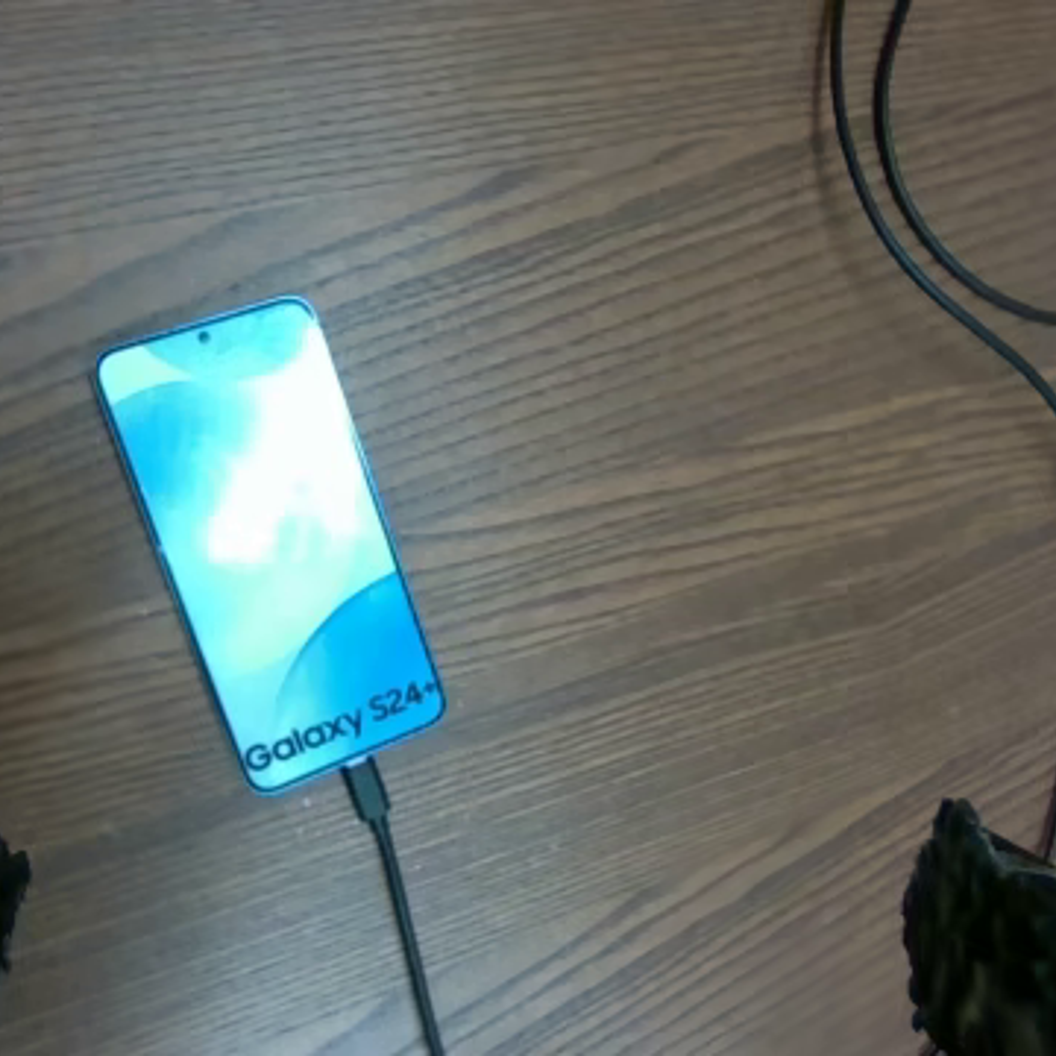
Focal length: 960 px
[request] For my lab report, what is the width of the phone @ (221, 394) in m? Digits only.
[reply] 0.074
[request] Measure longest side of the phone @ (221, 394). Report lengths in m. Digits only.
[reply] 0.155
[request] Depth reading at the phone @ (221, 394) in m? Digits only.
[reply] 0.315
